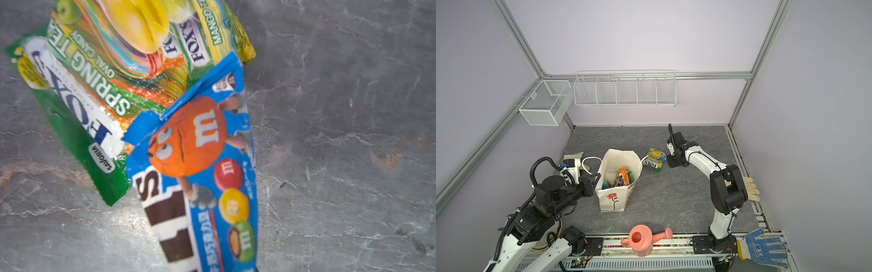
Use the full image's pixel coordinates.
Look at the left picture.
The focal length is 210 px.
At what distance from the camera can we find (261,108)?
0.539 feet

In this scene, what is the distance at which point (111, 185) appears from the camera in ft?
0.51

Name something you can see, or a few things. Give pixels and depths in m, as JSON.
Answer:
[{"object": "worktop", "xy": [371, 154], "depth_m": 0.159}]

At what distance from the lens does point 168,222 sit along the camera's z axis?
67mm

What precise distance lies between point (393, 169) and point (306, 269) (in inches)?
3.79

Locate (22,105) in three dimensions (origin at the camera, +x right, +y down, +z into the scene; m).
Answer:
(-0.170, -0.025, 0.186)

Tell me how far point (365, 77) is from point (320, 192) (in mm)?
85

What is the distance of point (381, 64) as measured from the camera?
0.15 metres

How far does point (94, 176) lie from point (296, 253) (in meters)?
0.16

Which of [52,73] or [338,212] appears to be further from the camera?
[338,212]

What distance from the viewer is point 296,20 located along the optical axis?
0.518 feet

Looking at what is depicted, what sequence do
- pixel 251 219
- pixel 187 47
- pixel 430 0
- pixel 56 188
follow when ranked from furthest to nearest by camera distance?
pixel 56 188
pixel 430 0
pixel 187 47
pixel 251 219

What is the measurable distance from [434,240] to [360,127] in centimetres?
9.7

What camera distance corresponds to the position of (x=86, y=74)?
132 mm

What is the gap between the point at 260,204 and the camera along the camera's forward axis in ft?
0.56

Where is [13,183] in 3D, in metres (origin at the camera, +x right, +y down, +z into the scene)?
(-0.183, 0.040, 0.191)

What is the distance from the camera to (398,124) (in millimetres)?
156

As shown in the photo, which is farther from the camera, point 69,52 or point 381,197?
point 381,197
